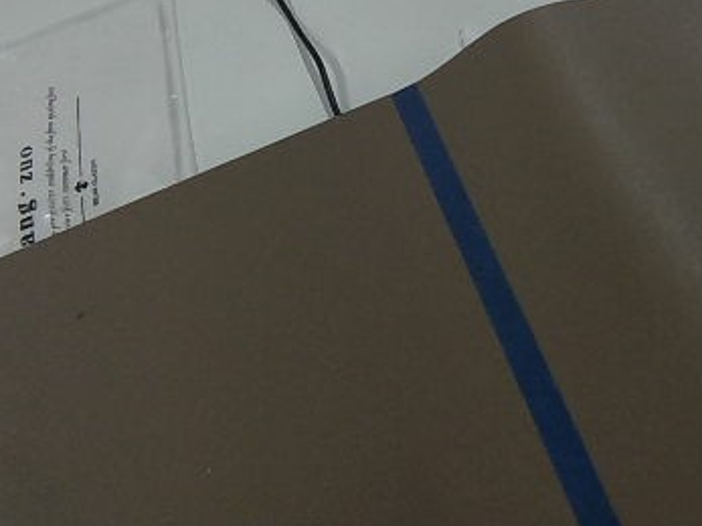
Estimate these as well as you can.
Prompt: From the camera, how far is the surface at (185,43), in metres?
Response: Roughly 0.543 metres.

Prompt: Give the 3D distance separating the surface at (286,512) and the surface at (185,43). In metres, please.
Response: Roughly 0.340 metres.

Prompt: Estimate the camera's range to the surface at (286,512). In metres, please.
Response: Roughly 0.279 metres.

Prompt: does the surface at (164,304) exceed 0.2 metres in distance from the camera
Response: Yes.

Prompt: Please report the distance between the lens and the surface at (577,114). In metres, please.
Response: Roughly 0.313 metres.

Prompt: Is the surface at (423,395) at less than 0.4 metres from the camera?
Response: Yes.

